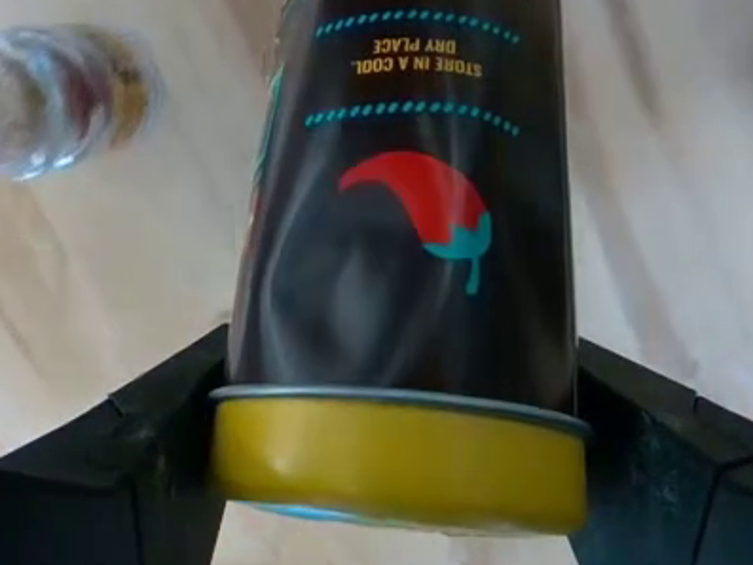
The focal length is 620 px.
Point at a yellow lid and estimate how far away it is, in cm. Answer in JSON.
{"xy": [393, 452], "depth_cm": 5.9}
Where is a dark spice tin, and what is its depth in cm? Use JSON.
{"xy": [412, 179], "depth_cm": 6.9}
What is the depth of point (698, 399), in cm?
7.3
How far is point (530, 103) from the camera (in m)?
0.075
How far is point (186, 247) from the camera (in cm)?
21.9
